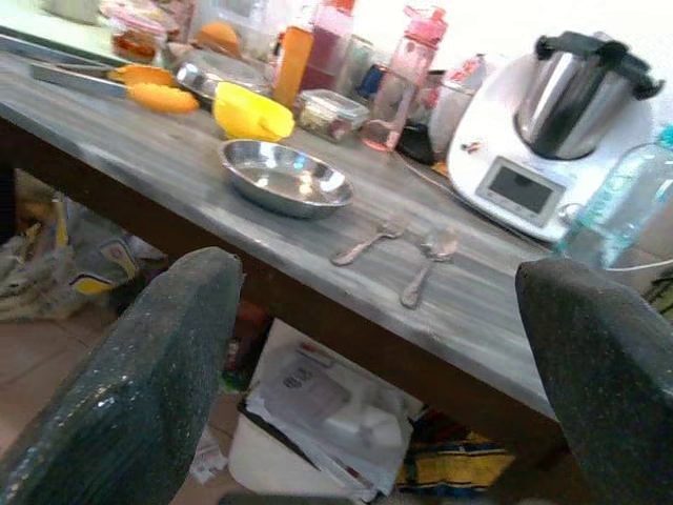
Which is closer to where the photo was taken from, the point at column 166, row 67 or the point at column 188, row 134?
The point at column 188, row 134
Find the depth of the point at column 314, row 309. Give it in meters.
0.414m
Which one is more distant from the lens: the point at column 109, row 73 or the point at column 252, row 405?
The point at column 252, row 405
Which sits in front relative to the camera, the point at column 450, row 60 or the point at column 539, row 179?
The point at column 539, row 179
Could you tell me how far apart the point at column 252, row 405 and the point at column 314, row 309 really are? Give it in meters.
0.488m
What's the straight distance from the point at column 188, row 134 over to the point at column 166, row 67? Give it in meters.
0.257m
